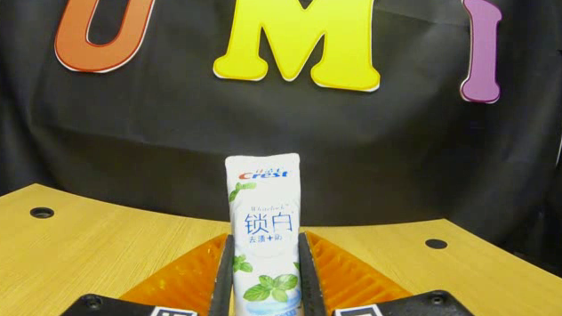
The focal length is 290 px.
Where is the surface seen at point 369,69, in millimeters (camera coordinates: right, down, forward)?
(187, -202, 544)

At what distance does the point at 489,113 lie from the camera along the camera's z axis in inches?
22.05

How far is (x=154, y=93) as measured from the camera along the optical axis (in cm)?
50.4

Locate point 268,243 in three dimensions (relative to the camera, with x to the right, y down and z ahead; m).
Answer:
(-0.006, 0.045, 0.126)

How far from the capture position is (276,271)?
0.391ft

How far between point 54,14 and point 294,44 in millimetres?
582

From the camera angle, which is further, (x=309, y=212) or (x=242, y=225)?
(x=309, y=212)

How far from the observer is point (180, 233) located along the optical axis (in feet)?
1.550

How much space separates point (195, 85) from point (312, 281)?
1.630 ft

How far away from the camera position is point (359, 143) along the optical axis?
0.575 meters

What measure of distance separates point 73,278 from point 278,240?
33.4 cm

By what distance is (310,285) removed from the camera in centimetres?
9.9

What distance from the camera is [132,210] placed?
51.7cm

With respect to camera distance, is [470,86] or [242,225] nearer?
[242,225]

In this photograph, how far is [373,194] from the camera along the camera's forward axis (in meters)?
0.609

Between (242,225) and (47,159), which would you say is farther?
(47,159)

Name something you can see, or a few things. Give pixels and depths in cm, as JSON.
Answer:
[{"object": "white toothpaste tube", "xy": [265, 221], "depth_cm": 13.1}]

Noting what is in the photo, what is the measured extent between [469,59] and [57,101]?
3.154 ft
